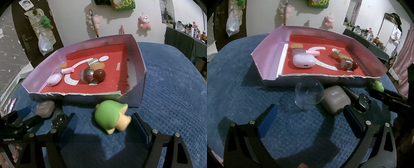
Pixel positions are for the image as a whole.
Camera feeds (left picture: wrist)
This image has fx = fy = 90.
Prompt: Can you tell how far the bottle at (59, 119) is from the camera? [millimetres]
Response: 117 mm

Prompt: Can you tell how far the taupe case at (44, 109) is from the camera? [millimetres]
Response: 138 mm

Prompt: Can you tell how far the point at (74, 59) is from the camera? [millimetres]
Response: 333 mm

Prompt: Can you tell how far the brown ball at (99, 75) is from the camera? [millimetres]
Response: 175 mm

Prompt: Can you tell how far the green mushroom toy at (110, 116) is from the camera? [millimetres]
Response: 92 mm

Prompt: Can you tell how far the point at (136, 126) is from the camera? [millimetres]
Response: 86 mm

